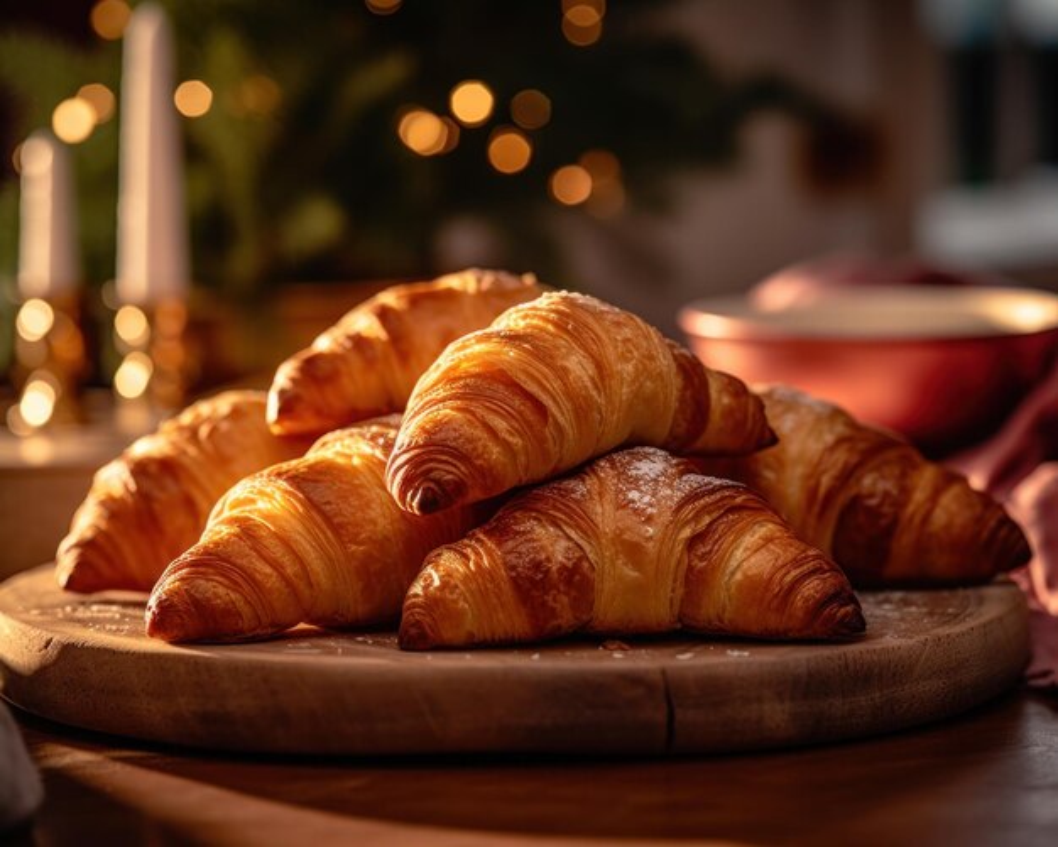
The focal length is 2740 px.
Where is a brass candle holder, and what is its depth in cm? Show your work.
Position in the image: (154, 355)
Edge pixels: (151, 305), (161, 411)
Span in the image = √((161 - 151)² + (411 - 305)²) = 106 px
True span ≈ 5.4 cm
Depth = focal length · true span / span in the image = 2740 · 5.4 / 106 = 139.6 cm
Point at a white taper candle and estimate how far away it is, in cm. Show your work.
Position in the image: (46, 220)
Edge pixels: (44, 131), (49, 296)
Span in the image = √((49 - 44)² + (296 - 131)²) = 165 px
True span ≈ 8.6 cm
Depth = focal length · true span / span in the image = 2740 · 8.6 / 165 = 142.8 cm
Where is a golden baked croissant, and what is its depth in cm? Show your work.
Position in the image: (629, 563)
Edge pixels: (419, 573), (828, 560)
Span in the image = √((828 - 419)² + (573 - 560)²) = 409 px
True span ≈ 12.5 cm
Depth = focal length · true span / span in the image = 2740 · 12.5 / 409 = 83.7 cm
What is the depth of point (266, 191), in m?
1.79
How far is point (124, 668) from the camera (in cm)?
83.2
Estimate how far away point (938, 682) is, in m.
0.85
